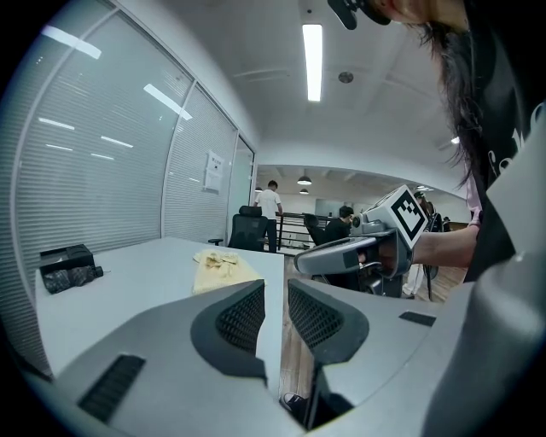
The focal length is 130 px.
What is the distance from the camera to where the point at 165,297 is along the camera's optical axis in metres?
0.302

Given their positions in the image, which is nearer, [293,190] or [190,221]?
[190,221]

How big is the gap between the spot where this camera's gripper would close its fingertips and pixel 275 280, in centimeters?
46.4

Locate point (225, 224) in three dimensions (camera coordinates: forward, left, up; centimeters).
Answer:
(195.2, 75.0, -9.0)

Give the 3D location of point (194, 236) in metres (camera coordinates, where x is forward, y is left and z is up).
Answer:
(1.338, 0.899, -0.213)

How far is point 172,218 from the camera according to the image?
1.030 metres

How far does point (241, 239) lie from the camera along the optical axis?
166.1cm

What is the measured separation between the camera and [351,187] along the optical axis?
377.0 cm

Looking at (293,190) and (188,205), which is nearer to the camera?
(188,205)

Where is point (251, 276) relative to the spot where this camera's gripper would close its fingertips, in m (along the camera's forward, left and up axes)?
(0.424, 0.106, -0.201)

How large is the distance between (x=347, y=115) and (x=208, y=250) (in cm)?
382.3

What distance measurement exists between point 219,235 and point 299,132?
9.302 feet

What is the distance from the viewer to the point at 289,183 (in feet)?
13.646

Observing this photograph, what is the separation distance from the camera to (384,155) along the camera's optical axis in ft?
7.520

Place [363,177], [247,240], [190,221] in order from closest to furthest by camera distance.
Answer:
[190,221]
[247,240]
[363,177]

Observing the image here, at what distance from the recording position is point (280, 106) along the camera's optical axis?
2517 mm

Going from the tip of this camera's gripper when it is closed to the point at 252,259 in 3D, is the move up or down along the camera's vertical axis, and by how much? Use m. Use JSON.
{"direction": "down", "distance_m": 0.193}

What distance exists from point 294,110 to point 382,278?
3.735 m

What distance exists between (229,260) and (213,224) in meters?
1.203

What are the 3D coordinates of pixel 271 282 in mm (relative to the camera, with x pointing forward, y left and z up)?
(509, 8, -268)

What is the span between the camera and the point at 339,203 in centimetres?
386.9

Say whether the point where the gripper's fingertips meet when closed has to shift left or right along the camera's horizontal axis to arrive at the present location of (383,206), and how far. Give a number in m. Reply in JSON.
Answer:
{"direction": "right", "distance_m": 0.128}

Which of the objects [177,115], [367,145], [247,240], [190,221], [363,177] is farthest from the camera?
[363,177]

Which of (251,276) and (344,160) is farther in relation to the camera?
(344,160)

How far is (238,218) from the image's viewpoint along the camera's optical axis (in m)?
1.789

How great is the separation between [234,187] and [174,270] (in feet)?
6.017

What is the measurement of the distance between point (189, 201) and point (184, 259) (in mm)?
833
